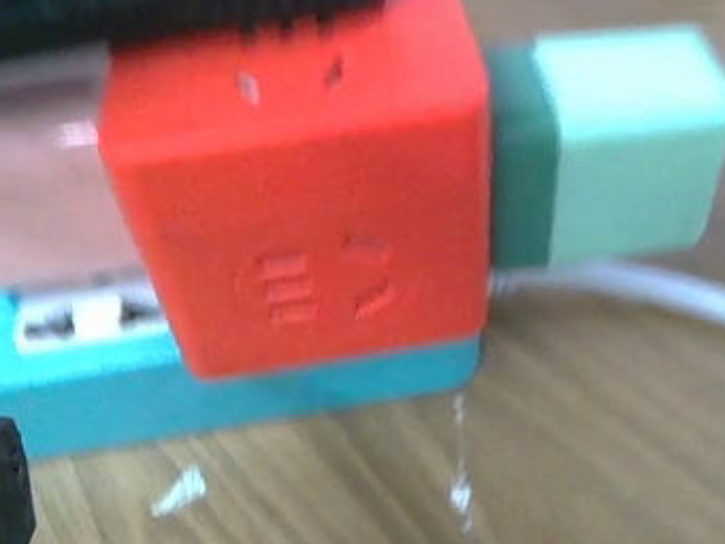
Operator: On which side of the gripper does the green plug appear in the picture, right or left?
Robot: right
Operator: Toward which side of the frame must the green plug be moved to get to the red adapter? Say left or right.
Robot: left
Operator: In the direction the gripper is pointing, would moving 1 in take the fingertips beyond the red adapter?
Robot: nope
